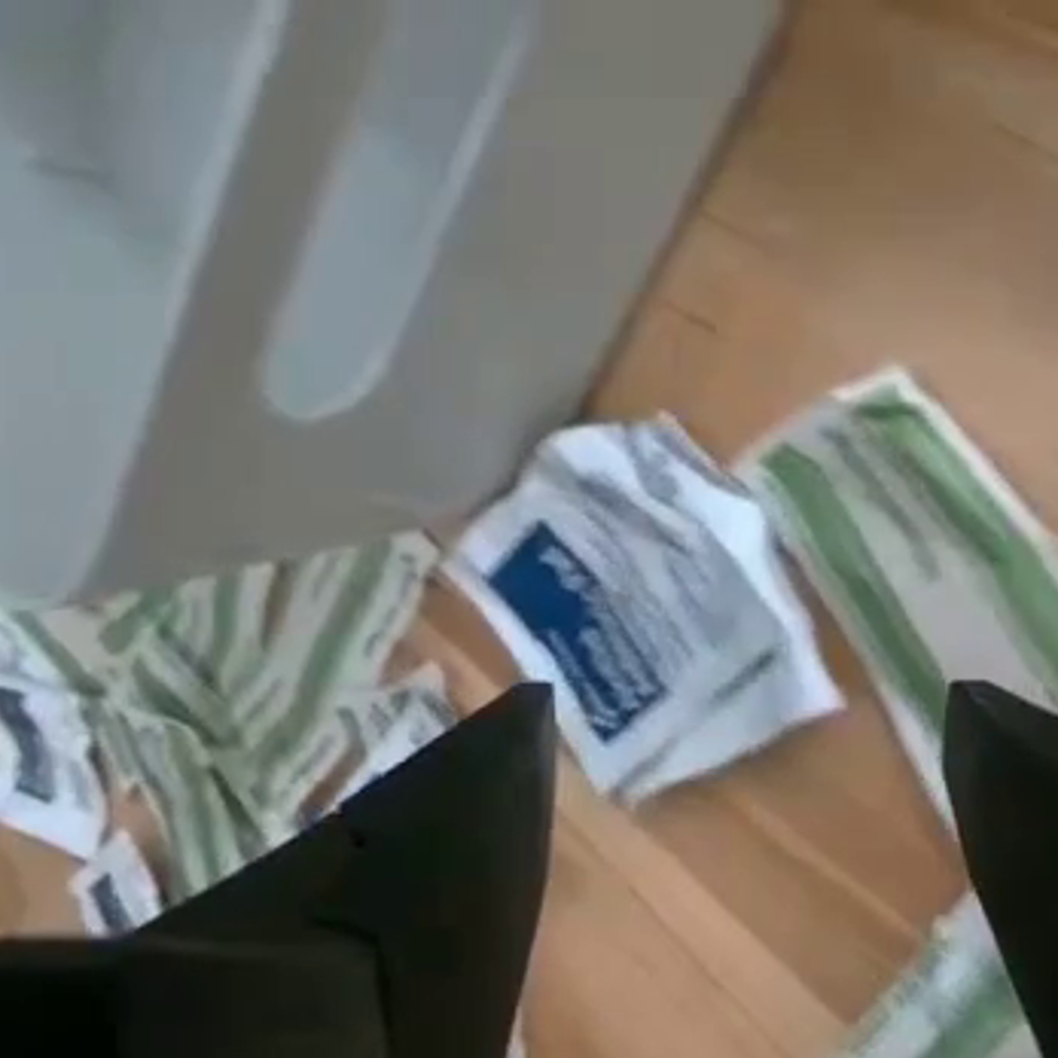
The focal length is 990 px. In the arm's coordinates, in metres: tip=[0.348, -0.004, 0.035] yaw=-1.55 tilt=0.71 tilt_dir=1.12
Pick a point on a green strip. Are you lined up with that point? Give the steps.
Green strip: pixel (943, 580)
Spot straight below the gripper: (923, 667)
Gap right in the image ≈ 0.002 m
Gap up in the image ≈ 0.012 m
Image right, in the arm's axes = (cos(yaw), sin(yaw)) = (cos(-1.55), sin(-1.55)) = (0.021, -1.000)
Image up, in the arm's axes = (-sin(yaw), cos(yaw)) = (1.000, 0.021)
Move = gap right * image right + gap up * image up = 0.002 * (0.021, -1.000) + 0.012 * (1.000, 0.021) = (0.012, -0.002) m
Goal = tip + move = (0.348, -0.004) + (0.012, -0.002) = (0.360, -0.006) m
Distance to move = sqrt(0.012^2 + (-0.002)^2) = 0.012 m
Lined up (within 0.02 m)? 0.012 < 0.02, so yes
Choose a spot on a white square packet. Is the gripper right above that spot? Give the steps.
White square packet: pixel (650, 611)
Spot straight below the gripper: (923, 667)
Gap right in the image ≈ -0.048 m
Gap up in the image ≈ 0.005 m
Image right, in the arm's axes = (cos(yaw), sin(yaw)) = (cos(-1.55), sin(-1.55)) = (0.021, -1.000)
Image up, in the arm's axes = (-sin(yaw), cos(yaw)) = (1.000, 0.021)
Move = gap right * image right + gap up * image up = -0.048 * (0.021, -1.000) + 0.005 * (1.000, 0.021) = (0.004, 0.048) m
Goal = tip + move = (0.348, -0.004) + (0.004, 0.048) = (0.352, 0.044) m
Distance to move = sqrt(0.004^2 + 0.048^2) = 0.048 m
Lined up (within 0.02 m)? 0.048 >= 0.02, so no
